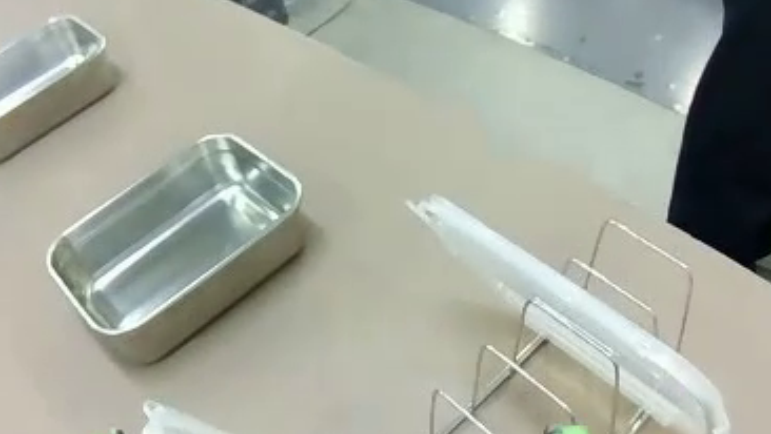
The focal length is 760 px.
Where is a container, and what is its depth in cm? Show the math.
Location: (203, 230)
Endpoints: (83, 316), (285, 171)
Size in the image = √((285 − 83)² + (316 − 171)²) = 249 px
Real size ≈ 19.5 cm
Depth = focal length × real size ÷ size in the image = 760 × 19.5 ÷ 249 = 59.5 cm
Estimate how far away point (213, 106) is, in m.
0.745
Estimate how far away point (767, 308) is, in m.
0.455
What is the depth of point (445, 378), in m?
0.487
